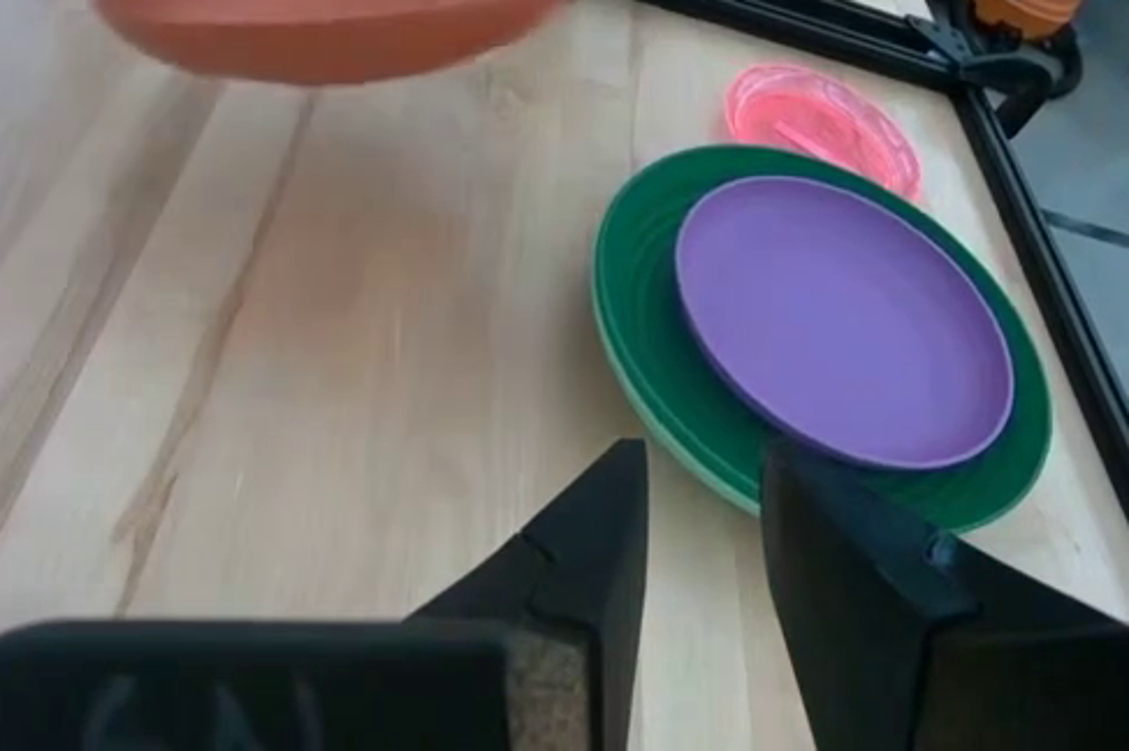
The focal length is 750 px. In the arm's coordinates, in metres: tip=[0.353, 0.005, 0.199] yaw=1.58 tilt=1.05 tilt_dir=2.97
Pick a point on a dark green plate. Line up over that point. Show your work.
Dark green plate: pixel (703, 425)
Going straight down, the gripper lands at: (485, 738)
Gap right in the picture ≈ 0.074 m
Gap up in the picture ≈ 0.117 m
Picture right, in the arm's axes = (cos(yaw), sin(yaw)) = (cos(1.58), sin(1.58)) = (-0.009, 1.000)
Picture up, in the arm's axes = (-sin(yaw), cos(yaw)) = (-1.000, -0.009)
Move = gap right × picture right + gap up × picture up = 0.074 × (-0.009, 1.000) + 0.117 × (-1.000, -0.009) = (-0.118, 0.073) m
Goal = tip + move = (0.353, 0.005) + (-0.118, 0.073) = (0.235, 0.078) m
Distance to move = √((-0.118)² + 0.073²) = 0.139 m
Already lined up (within 0.02 m)? 0.139 ≥ 0.02, so no
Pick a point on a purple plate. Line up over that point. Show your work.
Purple plate: pixel (842, 321)
Going straight down, the gripper lands at: (485, 738)
Gap right in the picture ≈ 0.170 m
Gap up in the picture ≈ 0.211 m
Picture right, in the arm's axes = (cos(yaw), sin(yaw)) = (cos(1.58), sin(1.58)) = (-0.009, 1.000)
Picture up, in the arm's axes = (-sin(yaw), cos(yaw)) = (-1.000, -0.009)
Move = gap right × picture right + gap up × picture up = 0.170 × (-0.009, 1.000) + 0.211 × (-1.000, -0.009) = (-0.213, 0.168) m
Goal = tip + move = (0.353, 0.005) + (-0.213, 0.168) = (0.140, 0.173) m
Distance to move = √((-0.213)² + 0.168²) = 0.271 m
Already lined up (within 0.02 m)? 0.271 ≥ 0.02, so no
